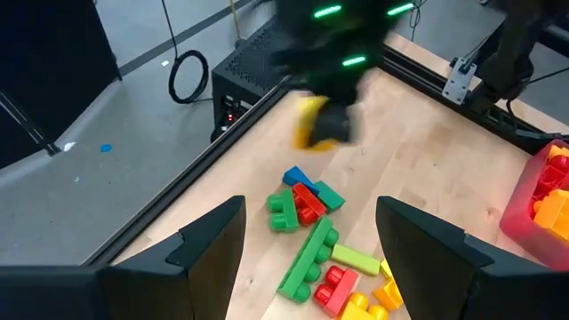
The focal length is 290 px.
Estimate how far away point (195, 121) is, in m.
1.521
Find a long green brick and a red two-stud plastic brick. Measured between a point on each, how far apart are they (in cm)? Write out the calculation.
Long green brick: at (303, 274), depth: about 39.9 cm
Red two-stud plastic brick: at (332, 292), depth: about 39.6 cm
Offset in the image plane: about 4.7 cm
Depth offset = 39.9 - 39.6 = 0.3 cm
Total distance = sqrt(offset in the image plane^2 + depth offset^2) = sqrt(4.7^2 + 0.3^2) = 4.7 cm
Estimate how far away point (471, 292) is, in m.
0.060
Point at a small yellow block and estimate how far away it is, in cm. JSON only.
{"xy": [388, 294], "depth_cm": 40.7}
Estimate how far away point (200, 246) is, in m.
0.068
